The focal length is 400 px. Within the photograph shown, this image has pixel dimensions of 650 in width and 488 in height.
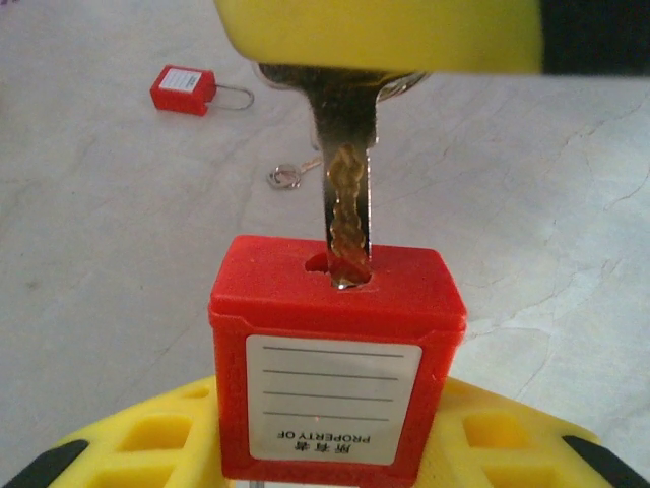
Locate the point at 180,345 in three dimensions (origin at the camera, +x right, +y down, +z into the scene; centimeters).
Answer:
(-8.5, 6.1, 24.3)

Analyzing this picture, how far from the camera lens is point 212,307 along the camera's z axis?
2.37 inches

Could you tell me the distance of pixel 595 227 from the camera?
0.991 feet

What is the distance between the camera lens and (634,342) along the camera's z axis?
25.4cm

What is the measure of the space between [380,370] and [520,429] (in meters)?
0.028

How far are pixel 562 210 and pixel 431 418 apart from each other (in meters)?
0.301

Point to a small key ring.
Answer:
(285, 176)

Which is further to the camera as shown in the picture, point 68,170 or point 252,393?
point 68,170

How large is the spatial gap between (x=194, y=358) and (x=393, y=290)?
205 millimetres

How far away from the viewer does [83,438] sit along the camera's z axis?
6.3 cm

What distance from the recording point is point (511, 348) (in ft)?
0.817

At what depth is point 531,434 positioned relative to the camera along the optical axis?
6.5 cm

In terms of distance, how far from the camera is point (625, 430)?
22.6 centimetres

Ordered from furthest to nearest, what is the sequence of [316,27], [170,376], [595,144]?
[595,144]
[170,376]
[316,27]

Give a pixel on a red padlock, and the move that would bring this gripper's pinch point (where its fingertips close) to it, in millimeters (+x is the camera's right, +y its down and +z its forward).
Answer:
(335,356), offset (2, -18, -30)

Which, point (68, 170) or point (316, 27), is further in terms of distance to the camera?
point (68, 170)

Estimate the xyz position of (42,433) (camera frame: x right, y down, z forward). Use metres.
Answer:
(-0.150, 0.102, 0.214)

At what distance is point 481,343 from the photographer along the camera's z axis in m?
0.250

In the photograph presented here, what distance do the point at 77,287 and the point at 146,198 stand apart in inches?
3.14
